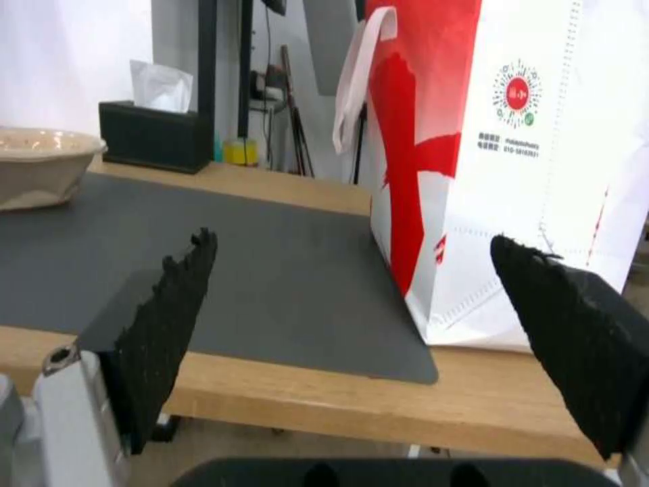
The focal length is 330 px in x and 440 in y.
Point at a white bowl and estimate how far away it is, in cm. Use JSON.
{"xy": [44, 163], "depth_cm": 43.7}
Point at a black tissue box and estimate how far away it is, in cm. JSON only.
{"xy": [149, 137], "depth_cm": 71.9}
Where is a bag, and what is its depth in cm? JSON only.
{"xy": [508, 105], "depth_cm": 30.5}
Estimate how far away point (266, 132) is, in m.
2.026
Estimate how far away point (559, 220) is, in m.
0.334
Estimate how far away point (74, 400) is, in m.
0.065
